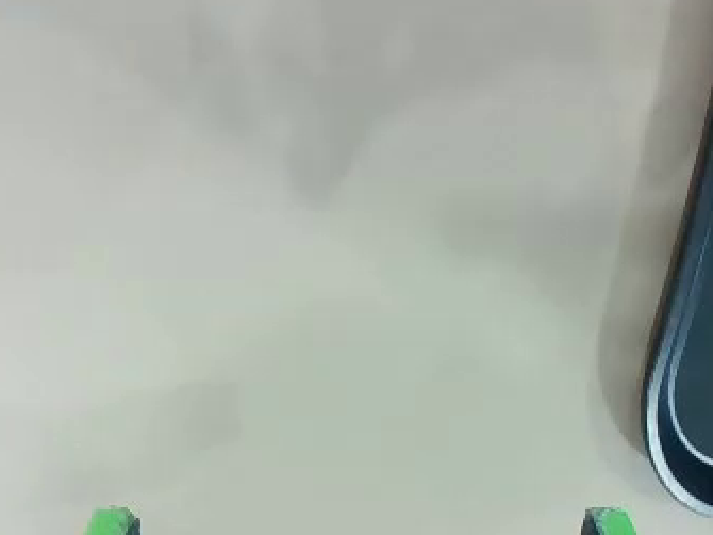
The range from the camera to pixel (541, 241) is 0.220 m.
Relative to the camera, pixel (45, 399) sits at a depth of 0.222 m.
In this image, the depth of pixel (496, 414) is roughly 0.238 m.
